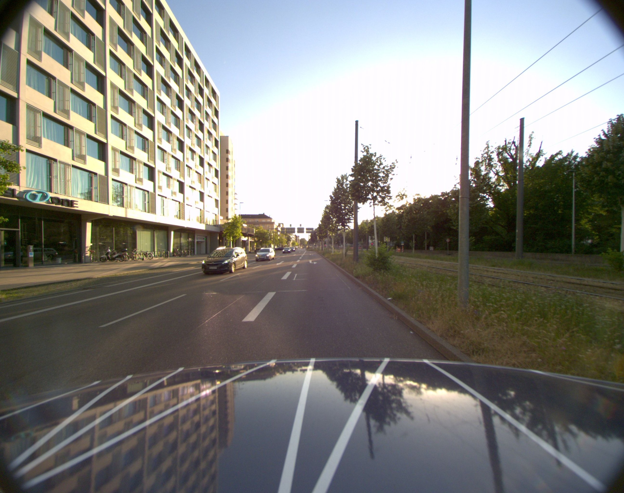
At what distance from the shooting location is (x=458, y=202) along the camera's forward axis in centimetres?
1959

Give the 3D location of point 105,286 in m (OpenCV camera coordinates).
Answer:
(-9.95, 1.81, 10.50)

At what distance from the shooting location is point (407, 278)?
8.49 m

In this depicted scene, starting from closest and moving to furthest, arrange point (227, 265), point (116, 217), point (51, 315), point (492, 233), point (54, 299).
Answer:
point (51, 315) → point (54, 299) → point (227, 265) → point (116, 217) → point (492, 233)

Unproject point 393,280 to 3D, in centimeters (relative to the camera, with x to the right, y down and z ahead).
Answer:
(299, 117, 819)

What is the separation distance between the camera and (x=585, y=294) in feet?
21.8

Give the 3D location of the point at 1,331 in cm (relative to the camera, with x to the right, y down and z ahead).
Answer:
(-700, 185, 492)

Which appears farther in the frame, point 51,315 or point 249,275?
point 249,275

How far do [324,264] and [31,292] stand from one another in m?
16.1

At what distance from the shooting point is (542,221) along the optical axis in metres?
24.1

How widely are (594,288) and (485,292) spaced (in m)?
4.69

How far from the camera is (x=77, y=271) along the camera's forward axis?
1444cm

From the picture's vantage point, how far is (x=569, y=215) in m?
23.3

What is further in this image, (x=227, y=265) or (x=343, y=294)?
(x=227, y=265)

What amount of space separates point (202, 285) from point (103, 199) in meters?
16.5

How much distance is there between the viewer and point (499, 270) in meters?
12.6

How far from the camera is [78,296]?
8.51 m

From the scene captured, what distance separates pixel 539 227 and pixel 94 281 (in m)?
38.8

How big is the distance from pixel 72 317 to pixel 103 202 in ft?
59.9

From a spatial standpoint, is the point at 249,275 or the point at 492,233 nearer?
the point at 249,275

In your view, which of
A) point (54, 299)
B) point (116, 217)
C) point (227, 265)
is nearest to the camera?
point (54, 299)

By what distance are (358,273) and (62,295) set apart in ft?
39.4

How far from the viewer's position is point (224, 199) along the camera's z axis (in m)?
72.1
